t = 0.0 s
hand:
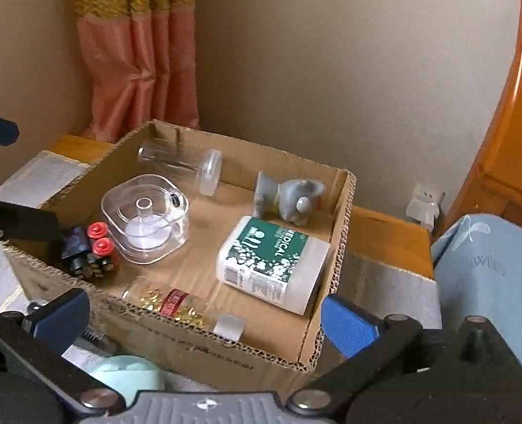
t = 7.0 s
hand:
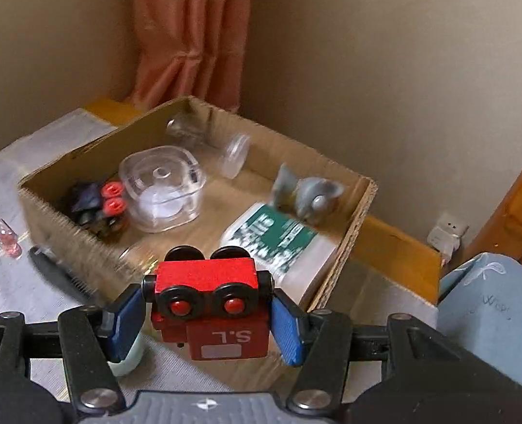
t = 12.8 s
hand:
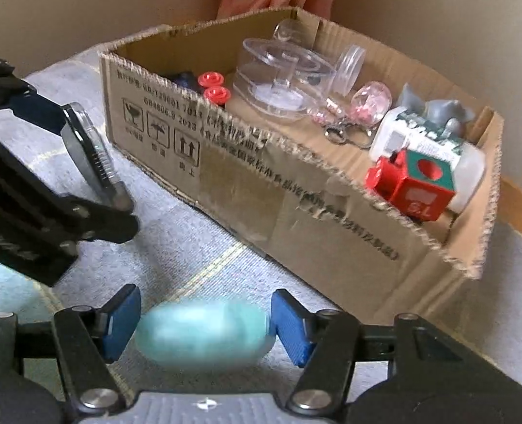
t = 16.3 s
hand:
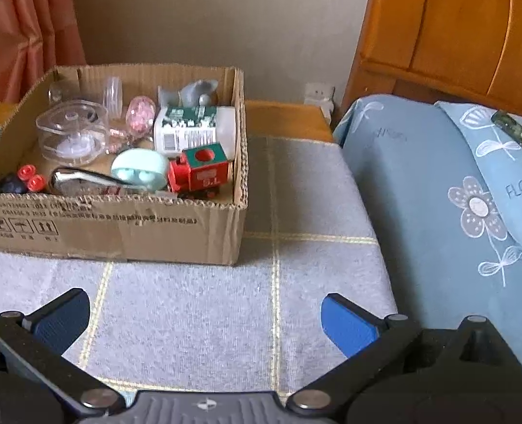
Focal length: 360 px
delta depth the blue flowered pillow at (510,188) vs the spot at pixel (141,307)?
approx. 29.8 centimetres
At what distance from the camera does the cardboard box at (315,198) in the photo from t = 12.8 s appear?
approx. 16.6 centimetres
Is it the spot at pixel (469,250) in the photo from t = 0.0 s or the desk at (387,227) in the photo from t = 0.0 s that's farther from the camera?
the spot at pixel (469,250) in the photo from t = 0.0 s
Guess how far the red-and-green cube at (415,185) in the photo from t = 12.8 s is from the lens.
approx. 19.5 centimetres
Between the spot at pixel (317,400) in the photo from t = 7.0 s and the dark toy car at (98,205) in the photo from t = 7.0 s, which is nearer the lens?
the spot at pixel (317,400) in the photo from t = 7.0 s
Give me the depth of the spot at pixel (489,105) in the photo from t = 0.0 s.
approx. 73.1 centimetres
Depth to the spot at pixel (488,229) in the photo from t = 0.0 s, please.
approx. 63.8 centimetres
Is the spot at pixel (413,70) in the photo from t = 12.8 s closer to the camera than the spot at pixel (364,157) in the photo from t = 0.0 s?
yes
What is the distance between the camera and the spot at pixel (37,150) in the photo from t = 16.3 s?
approx. 36.2 centimetres
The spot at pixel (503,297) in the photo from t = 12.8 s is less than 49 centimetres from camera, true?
yes
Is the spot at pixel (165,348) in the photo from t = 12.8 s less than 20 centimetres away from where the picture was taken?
yes
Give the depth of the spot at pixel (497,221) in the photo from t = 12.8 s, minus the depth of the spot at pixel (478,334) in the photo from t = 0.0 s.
21.6 centimetres
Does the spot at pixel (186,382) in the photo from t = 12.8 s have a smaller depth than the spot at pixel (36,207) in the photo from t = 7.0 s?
yes
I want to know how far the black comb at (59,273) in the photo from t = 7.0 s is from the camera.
approx. 25.4 centimetres
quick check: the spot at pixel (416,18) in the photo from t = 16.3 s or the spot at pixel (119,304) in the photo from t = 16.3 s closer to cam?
the spot at pixel (119,304) in the photo from t = 16.3 s
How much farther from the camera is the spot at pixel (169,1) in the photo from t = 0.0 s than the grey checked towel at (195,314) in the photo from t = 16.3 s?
33.8 centimetres
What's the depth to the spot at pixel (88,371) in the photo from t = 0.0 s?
approx. 24.6 centimetres
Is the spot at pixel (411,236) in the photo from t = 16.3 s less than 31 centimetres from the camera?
no
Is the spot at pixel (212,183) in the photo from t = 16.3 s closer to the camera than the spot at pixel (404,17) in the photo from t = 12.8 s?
yes
